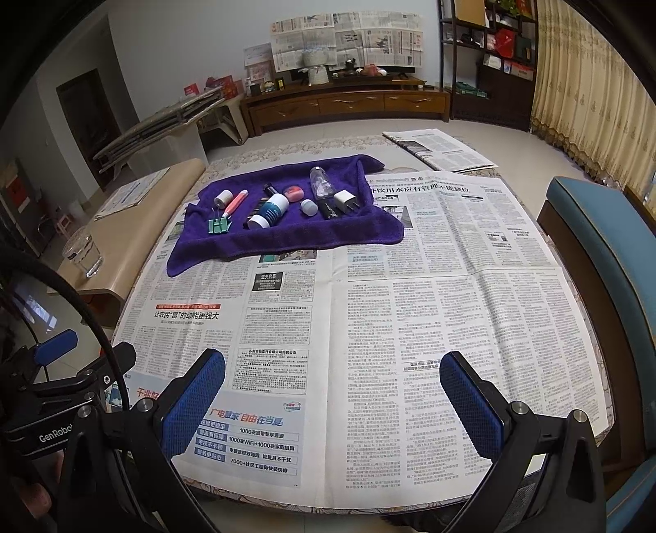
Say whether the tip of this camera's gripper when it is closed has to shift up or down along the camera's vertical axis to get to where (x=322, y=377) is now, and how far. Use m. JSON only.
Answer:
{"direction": "down", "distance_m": 0.068}

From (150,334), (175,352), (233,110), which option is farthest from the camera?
(233,110)

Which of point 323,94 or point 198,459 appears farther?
point 323,94

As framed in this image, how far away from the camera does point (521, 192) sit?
3.642 feet

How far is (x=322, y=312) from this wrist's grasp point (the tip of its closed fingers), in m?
0.18

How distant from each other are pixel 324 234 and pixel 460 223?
22.2cm

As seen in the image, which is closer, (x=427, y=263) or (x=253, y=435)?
(x=253, y=435)

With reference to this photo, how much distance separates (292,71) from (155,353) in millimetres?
2353

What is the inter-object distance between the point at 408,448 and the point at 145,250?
0.57m

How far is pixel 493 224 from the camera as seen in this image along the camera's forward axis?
365 millimetres

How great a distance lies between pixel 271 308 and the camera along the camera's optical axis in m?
0.32

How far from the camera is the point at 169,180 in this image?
55.7cm

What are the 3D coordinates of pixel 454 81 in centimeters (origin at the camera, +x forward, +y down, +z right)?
(156.1, -180.3, 110.9)

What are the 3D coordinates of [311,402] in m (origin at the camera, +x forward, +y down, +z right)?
(0.240, 0.127, -0.022)

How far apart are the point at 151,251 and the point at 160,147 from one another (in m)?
1.26

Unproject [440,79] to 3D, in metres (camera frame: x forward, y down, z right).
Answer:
(1.767, -2.020, 1.079)

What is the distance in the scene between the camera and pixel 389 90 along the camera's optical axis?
1662mm

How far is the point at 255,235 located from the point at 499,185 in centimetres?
50.4

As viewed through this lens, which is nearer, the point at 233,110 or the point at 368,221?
the point at 368,221

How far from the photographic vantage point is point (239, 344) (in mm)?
291

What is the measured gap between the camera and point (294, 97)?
68.26 inches

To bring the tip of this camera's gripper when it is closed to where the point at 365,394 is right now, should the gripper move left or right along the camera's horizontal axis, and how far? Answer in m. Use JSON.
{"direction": "right", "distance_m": 0.032}

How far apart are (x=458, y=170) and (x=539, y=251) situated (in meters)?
0.26

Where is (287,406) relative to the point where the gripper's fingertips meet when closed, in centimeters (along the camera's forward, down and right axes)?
(11.1, 9.6, -4.9)

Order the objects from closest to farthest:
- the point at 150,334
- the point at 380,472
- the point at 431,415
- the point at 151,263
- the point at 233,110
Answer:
the point at 380,472 < the point at 431,415 < the point at 150,334 < the point at 151,263 < the point at 233,110

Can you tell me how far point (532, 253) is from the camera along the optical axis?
316 mm

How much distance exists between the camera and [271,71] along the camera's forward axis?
1.75 metres
